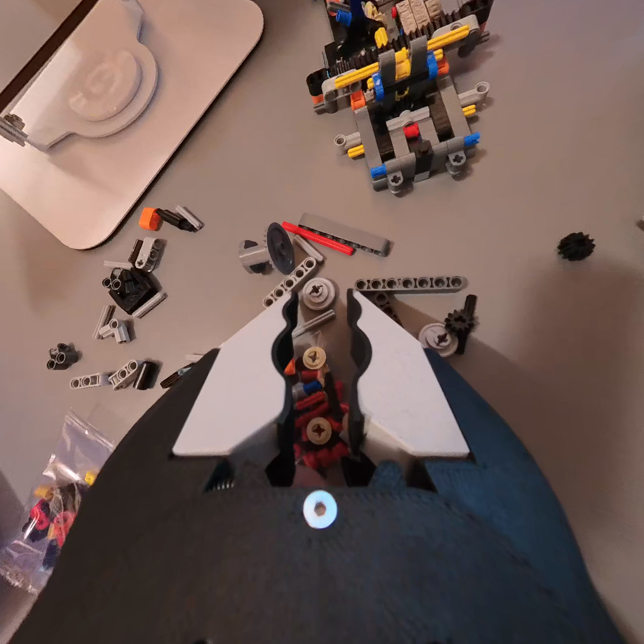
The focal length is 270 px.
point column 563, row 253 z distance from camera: 13.5 cm
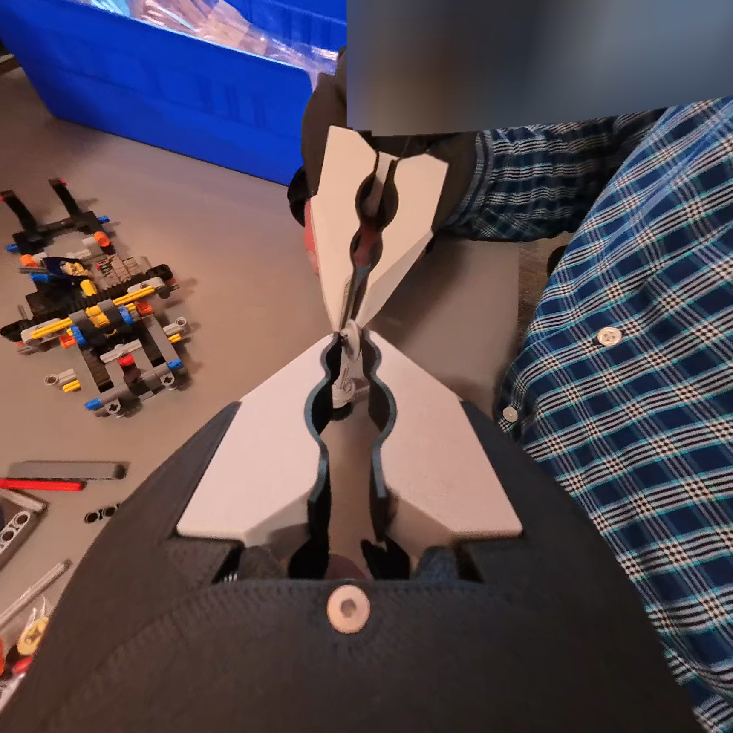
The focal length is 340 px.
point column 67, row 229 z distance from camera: 26.5 cm
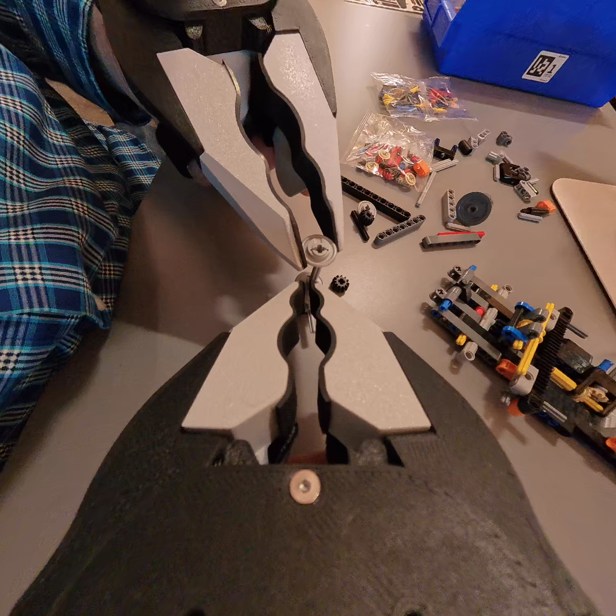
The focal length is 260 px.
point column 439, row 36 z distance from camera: 34.2 cm
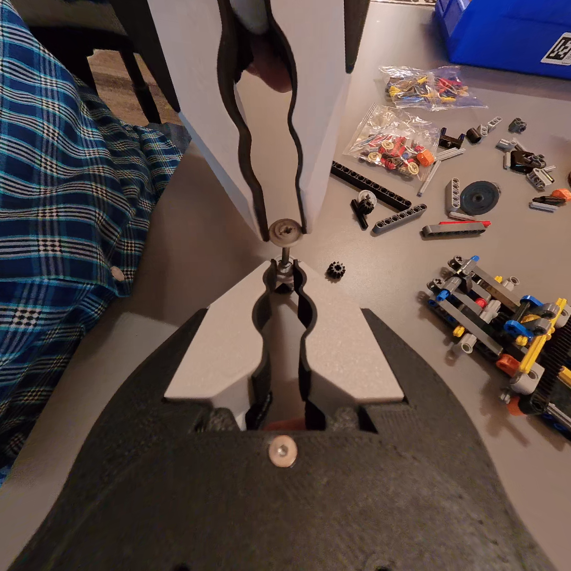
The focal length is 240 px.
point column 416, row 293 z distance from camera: 18.5 cm
